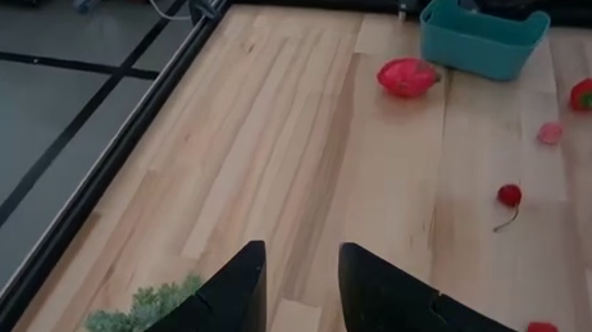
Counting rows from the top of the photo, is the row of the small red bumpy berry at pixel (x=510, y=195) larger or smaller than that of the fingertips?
The row number is smaller for the small red bumpy berry at pixel (x=510, y=195).
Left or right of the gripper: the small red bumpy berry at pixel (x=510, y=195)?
Should be right.
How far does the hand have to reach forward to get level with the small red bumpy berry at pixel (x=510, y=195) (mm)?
Estimated 320 mm.
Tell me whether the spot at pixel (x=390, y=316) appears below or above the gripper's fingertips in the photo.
The spot at pixel (x=390, y=316) appears below the gripper's fingertips in the photo.
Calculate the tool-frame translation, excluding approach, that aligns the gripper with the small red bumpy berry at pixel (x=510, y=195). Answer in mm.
It's 254 mm right and 99 mm down.
